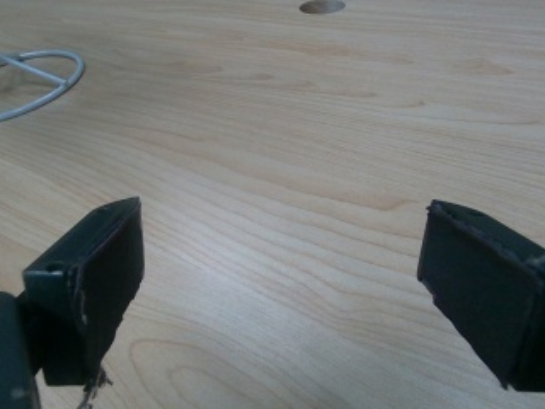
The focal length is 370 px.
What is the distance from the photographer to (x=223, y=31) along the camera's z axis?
1.259 ft

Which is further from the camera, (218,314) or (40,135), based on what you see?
(40,135)

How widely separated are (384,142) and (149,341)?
173mm

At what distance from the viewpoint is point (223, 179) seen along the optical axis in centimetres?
21.8

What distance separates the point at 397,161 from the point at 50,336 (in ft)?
0.65

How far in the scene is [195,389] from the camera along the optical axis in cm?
13.6

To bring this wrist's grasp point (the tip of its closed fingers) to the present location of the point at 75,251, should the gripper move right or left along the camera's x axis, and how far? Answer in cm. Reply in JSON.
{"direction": "left", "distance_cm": 3.7}

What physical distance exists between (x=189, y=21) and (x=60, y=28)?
0.17 meters

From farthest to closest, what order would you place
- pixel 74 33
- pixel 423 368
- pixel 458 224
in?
pixel 74 33 → pixel 423 368 → pixel 458 224

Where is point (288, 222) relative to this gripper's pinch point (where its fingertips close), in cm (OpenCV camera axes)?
(0.8, 0.3, 7.8)

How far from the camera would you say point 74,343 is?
0.06 metres

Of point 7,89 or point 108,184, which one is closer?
point 108,184

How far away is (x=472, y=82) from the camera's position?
0.901 ft

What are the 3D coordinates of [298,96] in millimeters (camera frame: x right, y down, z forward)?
(19, -81, 280)

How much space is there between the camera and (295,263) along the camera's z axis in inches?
6.83

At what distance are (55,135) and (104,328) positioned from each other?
247 mm

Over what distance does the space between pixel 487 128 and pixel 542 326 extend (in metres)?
0.20

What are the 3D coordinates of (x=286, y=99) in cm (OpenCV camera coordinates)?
(1.0, -7.8, 27.7)

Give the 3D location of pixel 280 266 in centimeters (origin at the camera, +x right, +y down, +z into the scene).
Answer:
(0.3, 2.9, 17.2)

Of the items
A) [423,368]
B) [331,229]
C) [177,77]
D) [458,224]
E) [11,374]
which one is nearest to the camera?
[11,374]

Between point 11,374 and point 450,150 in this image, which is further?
point 450,150

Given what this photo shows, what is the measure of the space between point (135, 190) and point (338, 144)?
127 millimetres

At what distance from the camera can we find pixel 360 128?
0.803 ft

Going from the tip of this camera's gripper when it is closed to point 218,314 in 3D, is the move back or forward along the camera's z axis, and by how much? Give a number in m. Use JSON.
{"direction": "forward", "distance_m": 0.044}

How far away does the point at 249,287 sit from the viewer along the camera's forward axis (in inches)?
6.51

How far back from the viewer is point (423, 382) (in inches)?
5.30

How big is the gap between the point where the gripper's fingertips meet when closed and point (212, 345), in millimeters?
66
